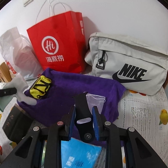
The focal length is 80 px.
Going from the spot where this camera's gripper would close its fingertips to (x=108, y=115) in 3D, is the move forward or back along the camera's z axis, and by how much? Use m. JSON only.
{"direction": "forward", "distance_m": 0.057}

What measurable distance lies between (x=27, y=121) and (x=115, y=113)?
0.27m

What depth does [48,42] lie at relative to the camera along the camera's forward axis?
26.6cm

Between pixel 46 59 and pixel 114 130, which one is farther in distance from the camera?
pixel 46 59

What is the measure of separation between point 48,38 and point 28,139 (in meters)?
0.32

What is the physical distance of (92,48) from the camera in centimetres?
26.3

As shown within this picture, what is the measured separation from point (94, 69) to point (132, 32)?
0.26 meters

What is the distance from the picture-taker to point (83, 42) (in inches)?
12.16

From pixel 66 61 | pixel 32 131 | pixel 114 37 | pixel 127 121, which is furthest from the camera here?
pixel 66 61

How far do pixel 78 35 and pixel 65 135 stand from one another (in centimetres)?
30.8

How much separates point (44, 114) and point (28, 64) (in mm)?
280

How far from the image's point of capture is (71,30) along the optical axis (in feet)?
0.74

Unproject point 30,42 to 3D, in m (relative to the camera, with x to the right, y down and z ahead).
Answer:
(-0.354, -0.281, 0.386)

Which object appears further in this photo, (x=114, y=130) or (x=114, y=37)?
(x=114, y=37)

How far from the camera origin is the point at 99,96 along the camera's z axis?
0.815ft

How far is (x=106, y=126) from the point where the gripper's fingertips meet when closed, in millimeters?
63

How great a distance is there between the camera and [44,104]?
257mm

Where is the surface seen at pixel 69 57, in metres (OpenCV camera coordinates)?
(-0.056, -0.107, 0.300)

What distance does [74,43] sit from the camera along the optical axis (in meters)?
0.26

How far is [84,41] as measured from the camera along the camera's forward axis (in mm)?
323

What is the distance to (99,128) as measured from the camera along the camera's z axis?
68mm

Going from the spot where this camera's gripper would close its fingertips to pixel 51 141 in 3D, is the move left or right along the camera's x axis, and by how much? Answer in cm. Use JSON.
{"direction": "left", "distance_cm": 2.7}

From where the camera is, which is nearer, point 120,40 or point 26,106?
point 120,40

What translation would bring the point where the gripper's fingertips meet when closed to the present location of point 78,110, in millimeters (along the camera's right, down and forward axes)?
(-11, 0, -5)

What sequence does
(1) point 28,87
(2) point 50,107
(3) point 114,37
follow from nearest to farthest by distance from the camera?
(3) point 114,37 → (2) point 50,107 → (1) point 28,87

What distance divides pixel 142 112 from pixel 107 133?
0.707 ft

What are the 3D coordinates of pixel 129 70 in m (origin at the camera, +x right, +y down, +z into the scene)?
(0.140, -0.044, 0.218)
